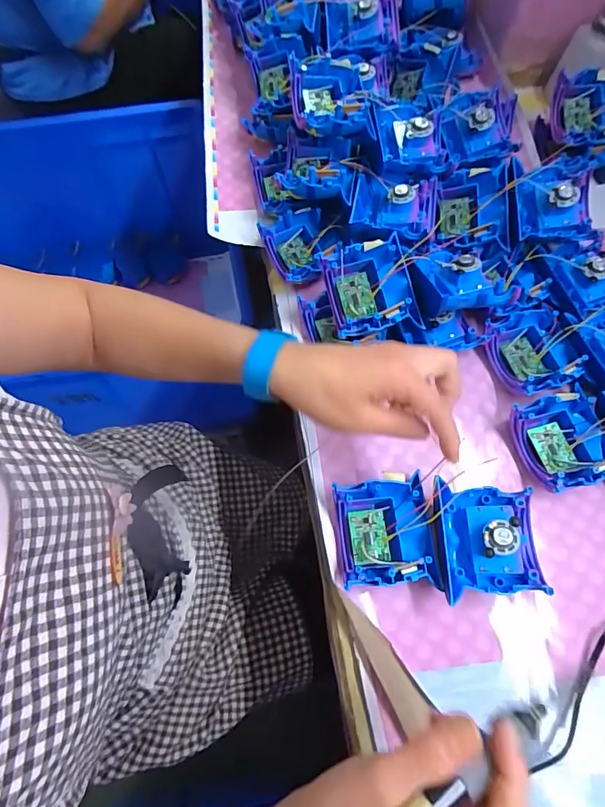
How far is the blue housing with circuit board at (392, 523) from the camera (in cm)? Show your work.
Opposite edges: (377, 479), (393, 585)
Physical size ≈ 8.9 cm
Apparent size = √((393 − 377)² + (585 − 479)²) = 107 px
Focal length ≈ 440 px
Depth = focal length × physical size / apparent size = 440 × 8.9 / 107 = 36.6 cm
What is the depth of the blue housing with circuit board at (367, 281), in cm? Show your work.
Opposite edges: (356, 243), (379, 331)
Physical size ≈ 8.6 cm
Apparent size = √((379 − 356)² + (331 − 243)²) = 91 px
Depth = focal length × physical size / apparent size = 440 × 8.6 / 91 = 41.6 cm
